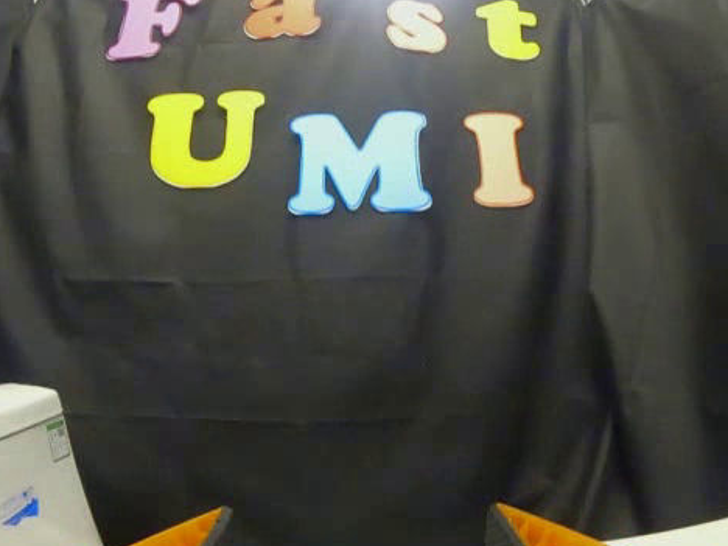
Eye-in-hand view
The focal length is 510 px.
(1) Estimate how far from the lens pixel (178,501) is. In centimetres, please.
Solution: Around 111.5cm.
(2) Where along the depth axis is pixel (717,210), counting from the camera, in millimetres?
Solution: Depth: 832mm.
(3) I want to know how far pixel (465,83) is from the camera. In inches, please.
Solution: About 52.9in from the camera.
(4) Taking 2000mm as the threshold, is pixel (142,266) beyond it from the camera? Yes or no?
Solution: no
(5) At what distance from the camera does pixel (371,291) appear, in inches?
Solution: The camera is 48.5in from pixel (371,291).
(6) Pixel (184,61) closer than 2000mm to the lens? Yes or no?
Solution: yes
